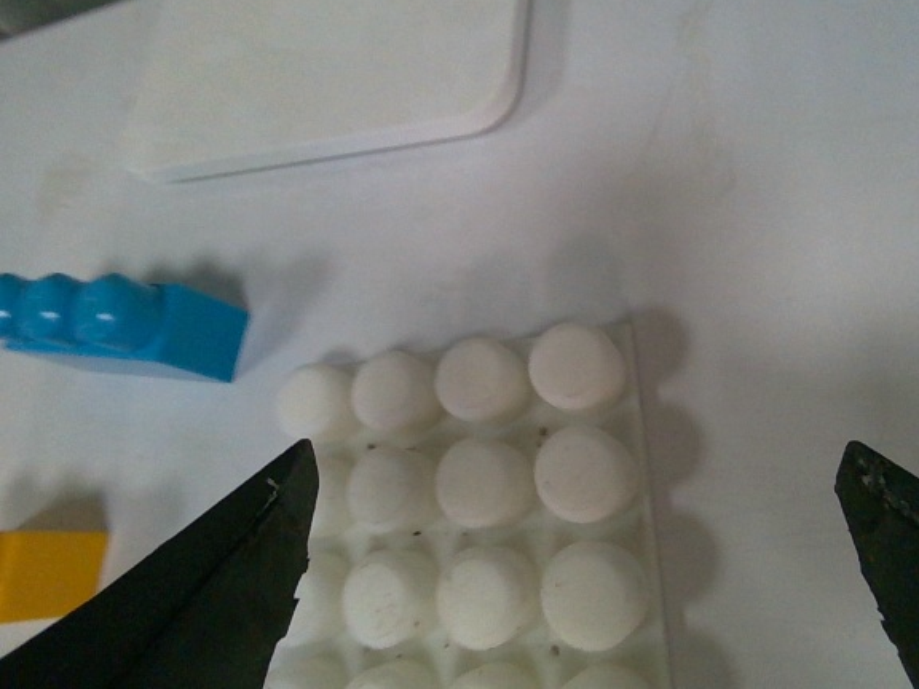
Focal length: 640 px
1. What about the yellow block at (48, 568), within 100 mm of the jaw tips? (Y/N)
N.
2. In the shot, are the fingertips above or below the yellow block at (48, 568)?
Above.
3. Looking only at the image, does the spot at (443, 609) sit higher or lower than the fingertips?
Lower.
